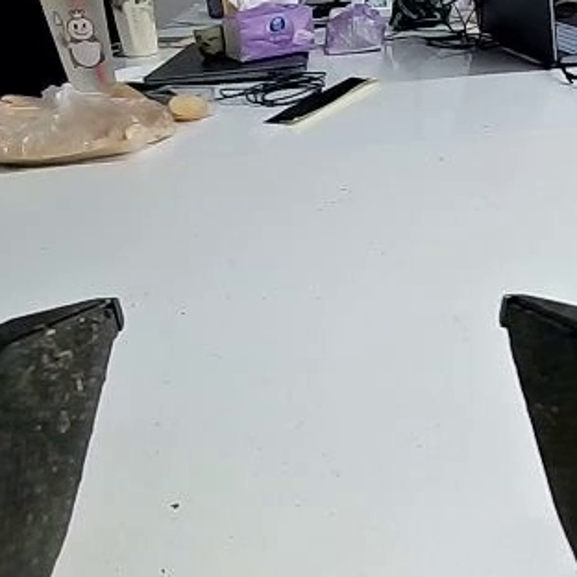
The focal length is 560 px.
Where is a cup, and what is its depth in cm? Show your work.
Position in the image: (67, 17)
Edges: (48, 27), (106, 16)
Apparent size = √((106 - 48)² + (27 - 16)²) = 59 px
Actual size ≈ 6.8 cm
Distance = focal length × actual size / apparent size = 560 × 6.8 / 59 = 64.5 cm
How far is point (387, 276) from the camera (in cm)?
32.2
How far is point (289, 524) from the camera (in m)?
0.188
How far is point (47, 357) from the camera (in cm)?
7.6
